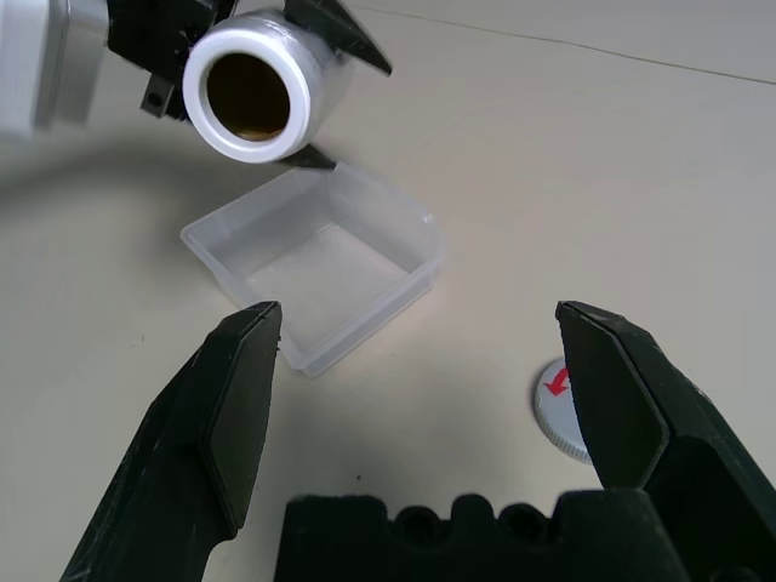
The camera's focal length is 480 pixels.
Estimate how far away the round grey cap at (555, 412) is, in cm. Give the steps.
Physical span ≈ 3.7 cm
Endpoints: (544, 369), (567, 455)
Span in pixels = √((567 − 544)² + (455 − 369)²) = 89 px
Distance from the camera = focal length × physical span ÷ span in pixels = 480 × 3.7 ÷ 89 = 20.0 cm
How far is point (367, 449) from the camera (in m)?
0.200
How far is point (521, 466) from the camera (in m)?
0.185
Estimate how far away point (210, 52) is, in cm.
17.0
